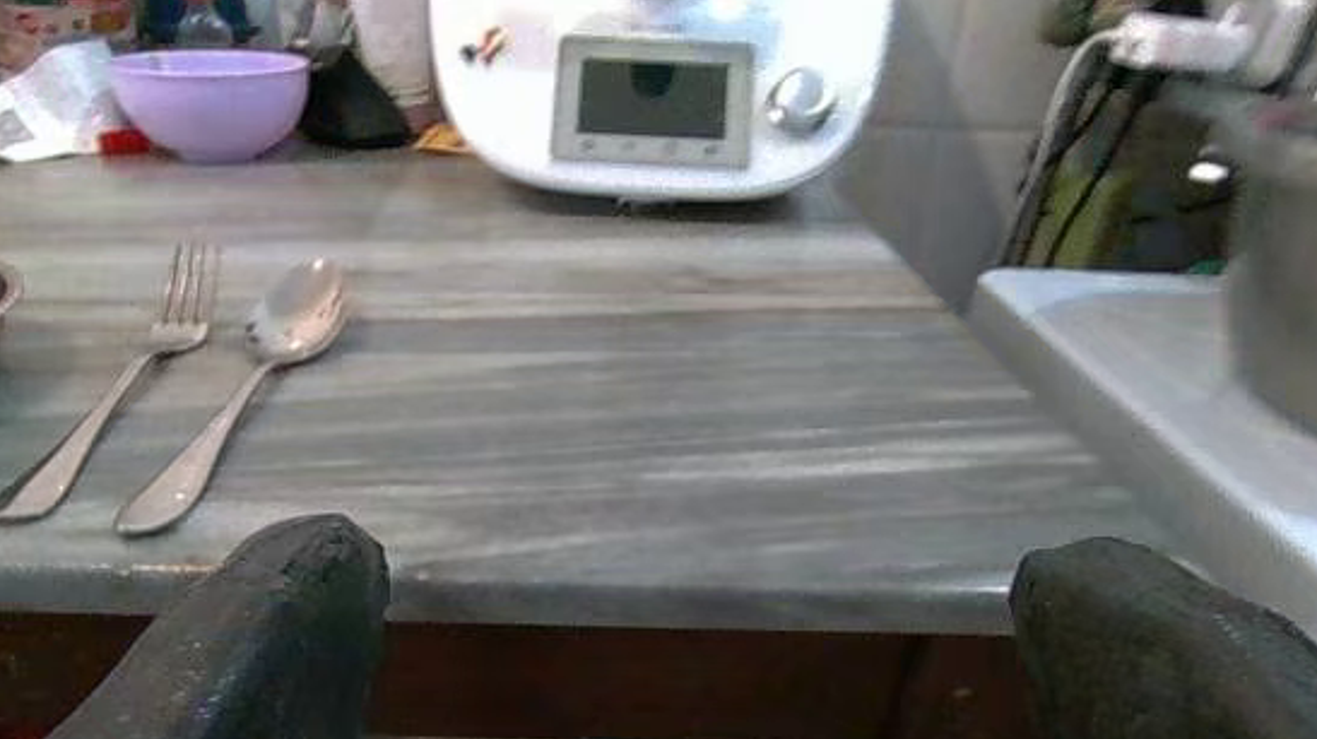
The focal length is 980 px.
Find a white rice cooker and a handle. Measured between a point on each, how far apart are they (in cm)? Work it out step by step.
White rice cooker: at (632, 73), depth ≈ 59.3 cm
Handle: at (176, 487), depth ≈ 30.2 cm
Difference in the image plane ≈ 30.2 cm
Depth difference = 59.3 - 30.2 = 29.1 cm
Total distance = sqrt(difference in the image plane^2 + depth difference^2) = sqrt(30.2^2 + 29.1^2) = 41.9 cm
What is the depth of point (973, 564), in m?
0.28
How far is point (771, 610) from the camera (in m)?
0.27
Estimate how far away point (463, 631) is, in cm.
28.2
